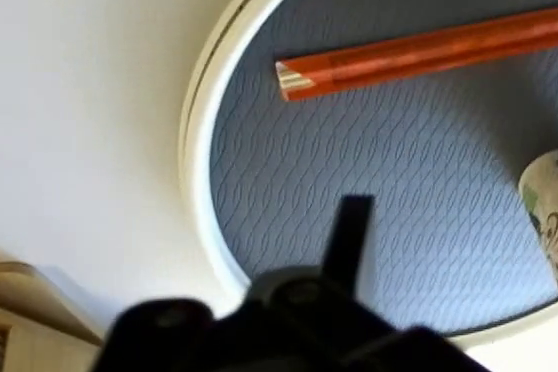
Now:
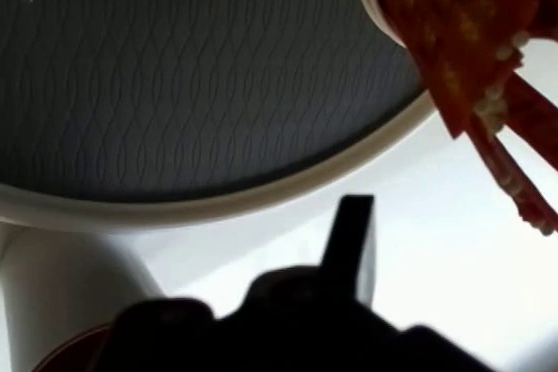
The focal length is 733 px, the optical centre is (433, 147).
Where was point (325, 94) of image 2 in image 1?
[520, 283]
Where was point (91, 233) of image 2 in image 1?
hidden
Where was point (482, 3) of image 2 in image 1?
out of view
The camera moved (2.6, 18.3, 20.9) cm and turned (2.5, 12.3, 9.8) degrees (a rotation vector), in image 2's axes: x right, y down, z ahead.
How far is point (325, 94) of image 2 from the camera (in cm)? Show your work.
Same point in image 1: (520, 283)
Lens distortion: small
Without the rotation = (520, 283) rotated by (-2.5, -12.3, -9.8) degrees = (388, 312)
Parallax in y = 312 − 94 = 218 px
Pixels from centre = 312 − 147 = 165 px
Depth = (focal length × move down − pixels from centre × move ahead) / parallax = (733 × 18.3 − 165 × 20.9) / 218 = (13413.9 − 3448.5) / 218 = 9965.4 / 218 = 45.7 cm
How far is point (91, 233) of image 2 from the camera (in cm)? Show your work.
Same point in image 1: hidden, so can't triangulate
Estimated depth ≈ 41.0 cm
